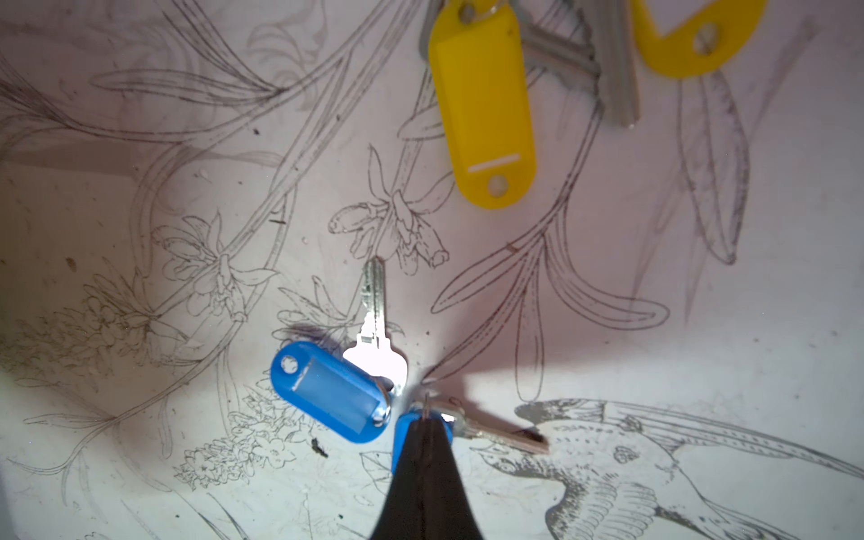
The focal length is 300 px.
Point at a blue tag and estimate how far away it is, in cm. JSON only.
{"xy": [319, 383], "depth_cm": 11.4}
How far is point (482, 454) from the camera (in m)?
0.121
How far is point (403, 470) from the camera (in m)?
0.073
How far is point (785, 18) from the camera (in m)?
0.066
